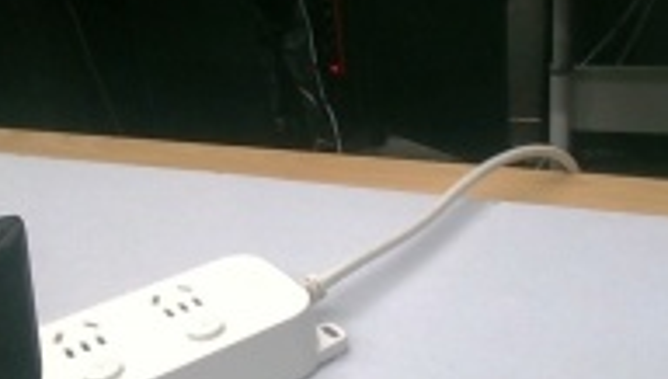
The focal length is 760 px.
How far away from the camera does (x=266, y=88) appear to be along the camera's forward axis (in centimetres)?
187.9

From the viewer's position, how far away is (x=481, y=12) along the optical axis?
209.1 cm

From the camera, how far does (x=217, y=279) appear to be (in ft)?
1.10

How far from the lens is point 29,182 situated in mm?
566

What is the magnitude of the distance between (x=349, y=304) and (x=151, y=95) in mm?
1417

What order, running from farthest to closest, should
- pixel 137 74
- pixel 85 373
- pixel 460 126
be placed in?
pixel 460 126, pixel 137 74, pixel 85 373

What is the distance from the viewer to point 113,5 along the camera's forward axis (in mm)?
1600

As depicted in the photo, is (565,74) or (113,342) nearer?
(113,342)

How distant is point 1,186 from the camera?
565 mm

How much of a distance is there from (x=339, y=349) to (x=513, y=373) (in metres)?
0.07

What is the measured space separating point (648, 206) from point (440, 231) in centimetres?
14.0

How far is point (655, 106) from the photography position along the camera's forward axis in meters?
1.76

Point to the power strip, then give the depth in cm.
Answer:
(137, 366), 27.9 cm

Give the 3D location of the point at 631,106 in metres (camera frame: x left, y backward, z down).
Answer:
(-0.687, -1.780, -0.194)

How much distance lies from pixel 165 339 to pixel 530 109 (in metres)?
1.90

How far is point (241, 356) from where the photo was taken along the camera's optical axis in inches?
11.48

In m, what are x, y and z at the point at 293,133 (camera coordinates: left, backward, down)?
(0.116, -2.139, -0.157)

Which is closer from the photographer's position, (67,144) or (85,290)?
(85,290)
